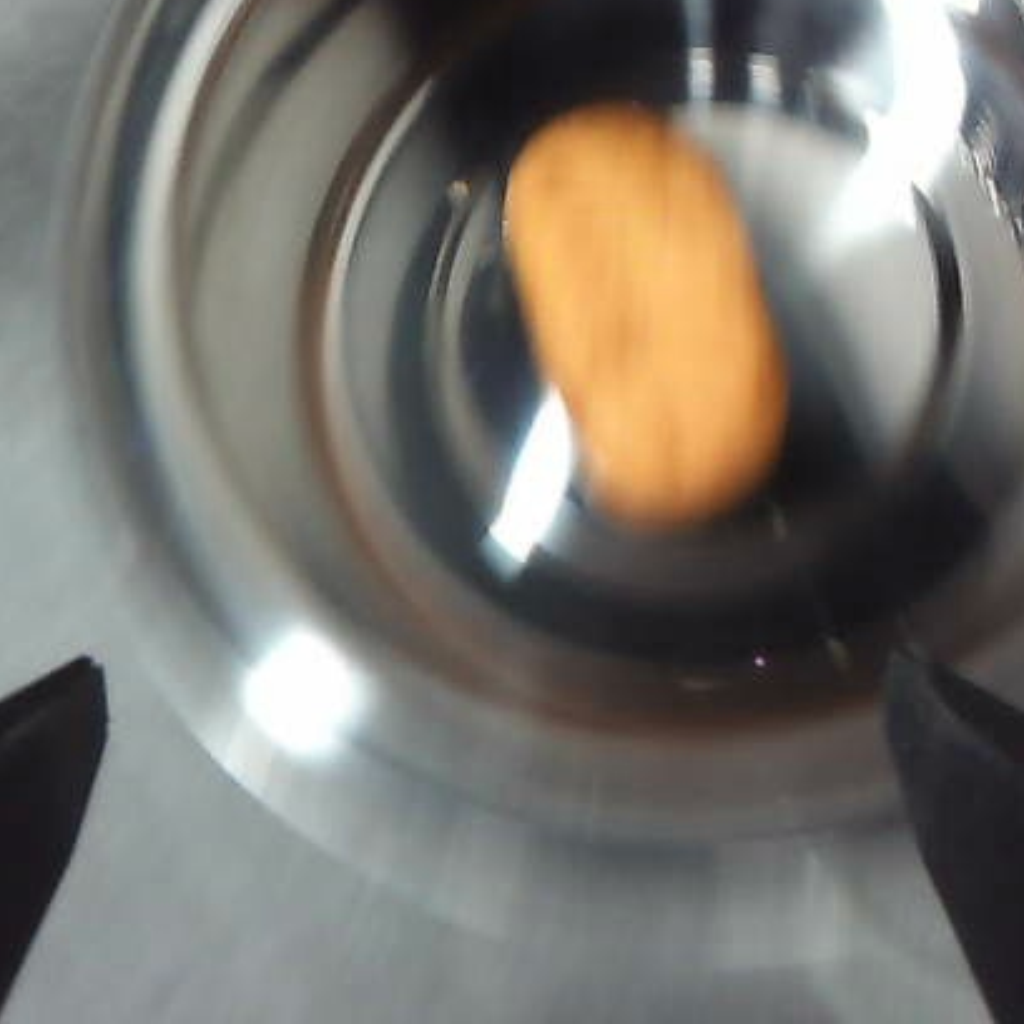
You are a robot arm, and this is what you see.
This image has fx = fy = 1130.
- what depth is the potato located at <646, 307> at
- 23.8cm
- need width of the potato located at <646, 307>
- 5.1cm
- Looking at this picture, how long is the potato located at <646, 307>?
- 9.9cm
